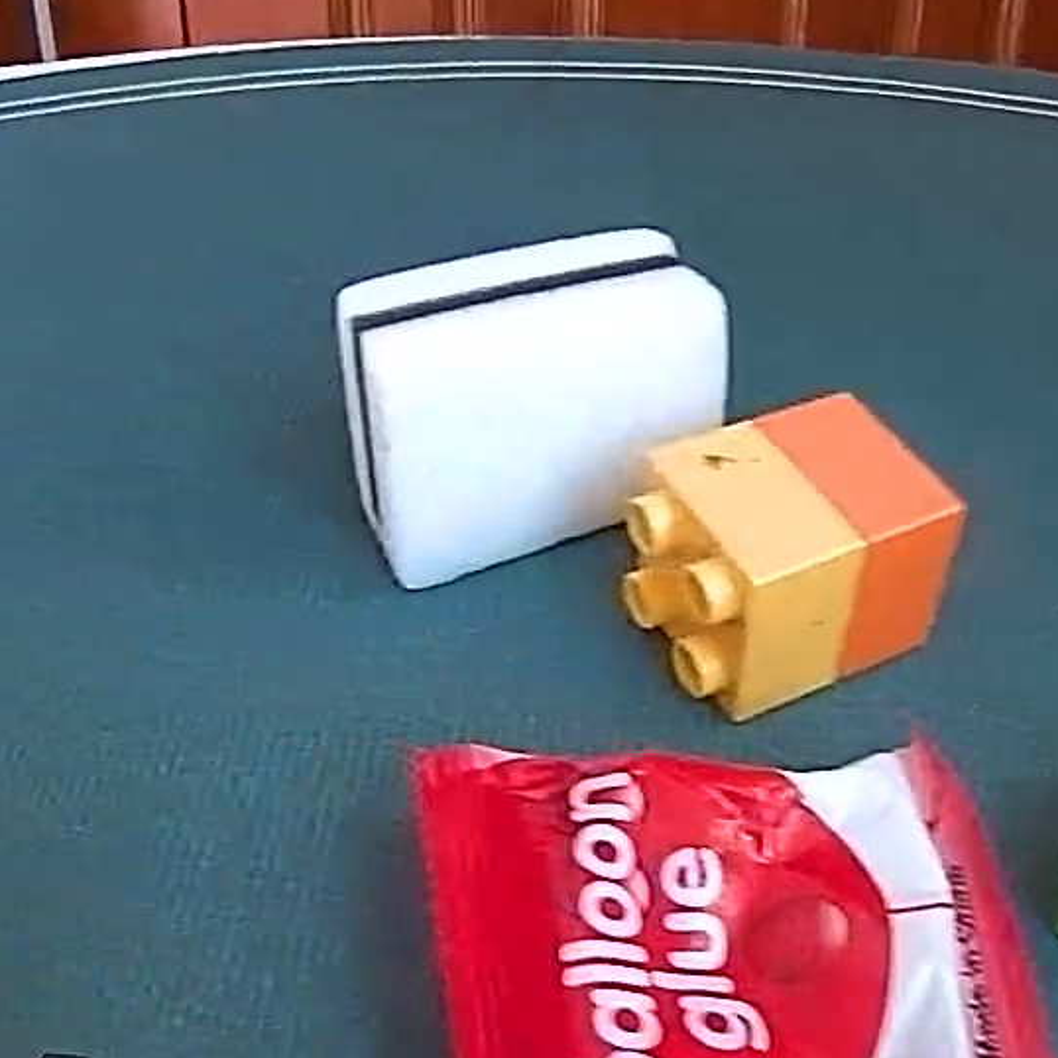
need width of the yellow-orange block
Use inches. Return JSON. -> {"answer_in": 2.1}
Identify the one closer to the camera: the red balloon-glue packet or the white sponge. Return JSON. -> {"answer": "red balloon-glue packet"}
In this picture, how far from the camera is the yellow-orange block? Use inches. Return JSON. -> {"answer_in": 6.6}
